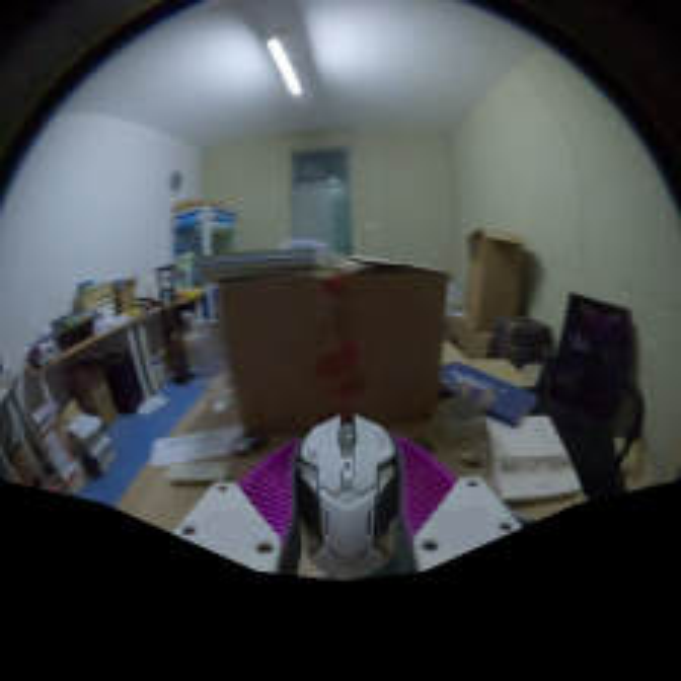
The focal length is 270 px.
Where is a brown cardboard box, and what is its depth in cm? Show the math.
Location: (302, 351)
Endpoints: (230, 361), (439, 337)
Size in the image = sqrt((439 - 230)**2 + (361 - 337)**2) = 210 px
Actual size ~ 38.9 cm
Distance from the camera = focal length * actual size / size in the image = 270 * 38.9 / 210 = 50.0 cm
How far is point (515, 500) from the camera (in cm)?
27.8
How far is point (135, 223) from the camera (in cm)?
210.7
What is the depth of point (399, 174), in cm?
318.5
